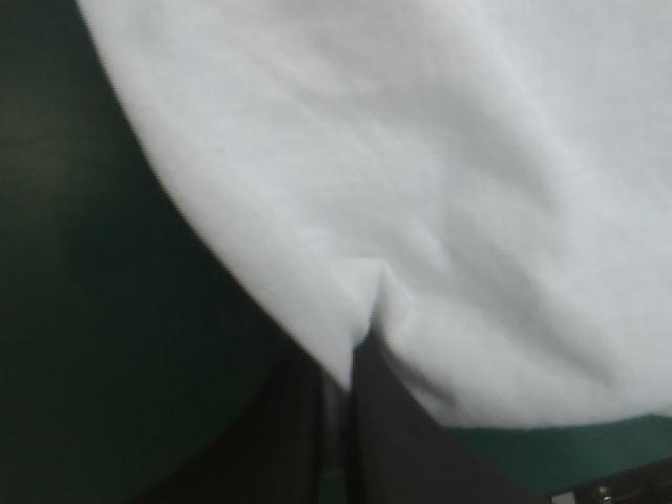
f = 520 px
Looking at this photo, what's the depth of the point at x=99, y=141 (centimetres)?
About 9.3 centimetres.
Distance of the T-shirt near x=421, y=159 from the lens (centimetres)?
About 9.7 centimetres.
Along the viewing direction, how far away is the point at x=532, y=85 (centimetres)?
About 9.4 centimetres.
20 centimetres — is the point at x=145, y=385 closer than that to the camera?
Yes.
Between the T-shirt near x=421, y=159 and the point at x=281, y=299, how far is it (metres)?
About 0.038 metres.
